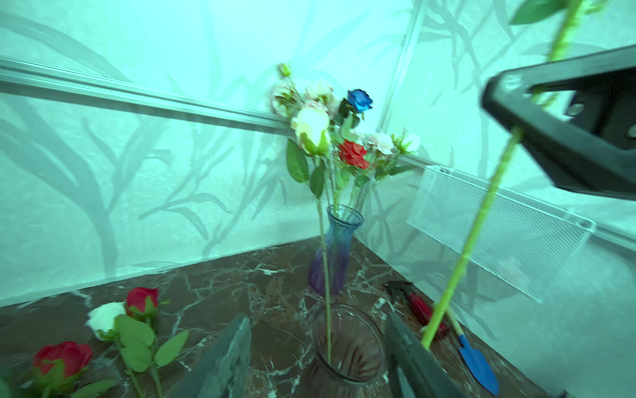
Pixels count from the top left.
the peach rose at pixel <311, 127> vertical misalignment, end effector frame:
up by 36 mm
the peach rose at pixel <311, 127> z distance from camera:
281 mm
